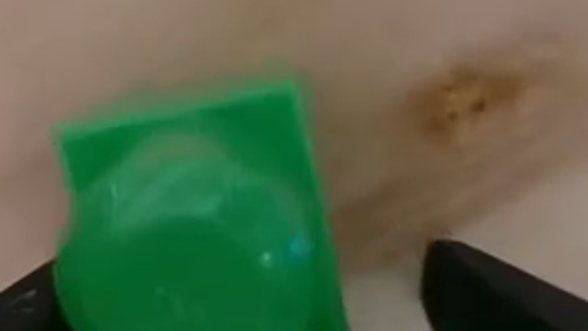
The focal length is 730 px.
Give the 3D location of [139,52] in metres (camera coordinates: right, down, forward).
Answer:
(-0.021, -0.016, 0.098)

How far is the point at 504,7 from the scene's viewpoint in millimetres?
96

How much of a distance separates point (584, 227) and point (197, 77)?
2.22 inches

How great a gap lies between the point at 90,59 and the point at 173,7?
0.54 inches

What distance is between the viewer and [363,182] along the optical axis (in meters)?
0.103

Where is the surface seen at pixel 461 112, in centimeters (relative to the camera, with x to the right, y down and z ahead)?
(2.2, -0.7, 10.0)

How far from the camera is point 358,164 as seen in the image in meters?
0.102

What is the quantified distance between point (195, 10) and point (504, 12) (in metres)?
0.039

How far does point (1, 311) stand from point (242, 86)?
0.042 m

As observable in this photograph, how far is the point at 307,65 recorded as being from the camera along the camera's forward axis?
3.86 inches

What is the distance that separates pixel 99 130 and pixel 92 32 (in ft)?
0.045

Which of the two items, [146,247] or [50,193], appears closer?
[146,247]

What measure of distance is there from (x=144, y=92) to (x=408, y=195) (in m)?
0.039

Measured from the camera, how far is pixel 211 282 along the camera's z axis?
0.079 metres

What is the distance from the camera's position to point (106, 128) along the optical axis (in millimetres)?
95

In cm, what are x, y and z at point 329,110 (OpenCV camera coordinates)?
(0.4, -0.7, 10.0)

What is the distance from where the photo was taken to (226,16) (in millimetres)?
96

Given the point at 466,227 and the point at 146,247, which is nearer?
the point at 146,247

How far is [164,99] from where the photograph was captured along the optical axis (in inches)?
3.86

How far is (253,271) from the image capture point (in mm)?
79
